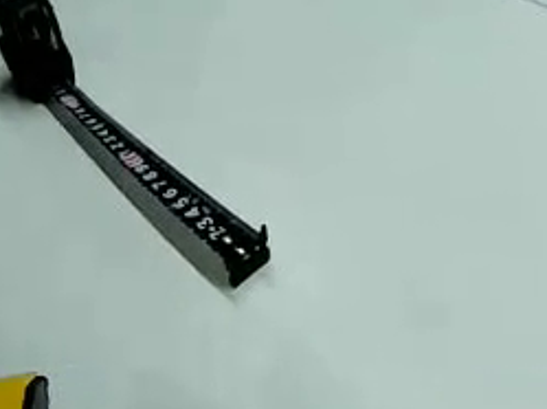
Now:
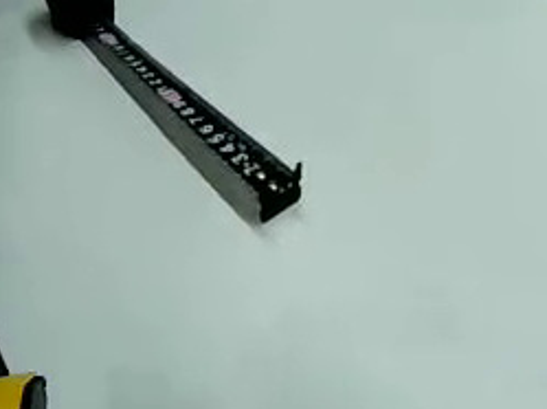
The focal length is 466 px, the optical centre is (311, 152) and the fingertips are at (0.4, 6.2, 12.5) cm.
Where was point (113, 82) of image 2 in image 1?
[76, 147]
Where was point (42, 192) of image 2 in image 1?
[13, 265]
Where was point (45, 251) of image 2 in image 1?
[19, 326]
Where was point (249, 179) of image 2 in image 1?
[215, 244]
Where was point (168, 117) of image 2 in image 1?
[130, 183]
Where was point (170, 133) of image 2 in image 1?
[134, 199]
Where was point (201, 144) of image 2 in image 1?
[164, 210]
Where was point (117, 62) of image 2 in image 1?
[79, 126]
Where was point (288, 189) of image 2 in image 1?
[256, 252]
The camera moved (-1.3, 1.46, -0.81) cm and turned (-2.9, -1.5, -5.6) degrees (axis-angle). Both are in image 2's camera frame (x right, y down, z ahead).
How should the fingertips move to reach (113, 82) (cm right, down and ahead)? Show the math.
Same point in image 1: (76, 147)
Lens distortion: too large to triangulate
Estimated depth ≈ 29.5 cm
Right of the camera ≈ -13.5 cm
Down from the camera ≈ -4.8 cm
From the fingertips = (right, down, depth) − fingertips = (-13.5, -4.8, 29.5) − (0.4, 6.2, 12.5) = (-13.9, -11.0, 17.0) cm
Would closing now pinch that exact spot? no
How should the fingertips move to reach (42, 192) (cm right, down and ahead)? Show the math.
Same point in image 1: (13, 265)
Lens distortion: too large to triangulate
Estimated depth ≈ 22.6 cm
Right of the camera ≈ -14.8 cm
Down from the camera ≈ 2.2 cm
From the fingertips = (right, down, depth) − fingertips = (-14.8, 2.2, 22.6) − (0.4, 6.2, 12.5) = (-15.2, -4.0, 10.1) cm
Would closing now pinch that exact spot? no
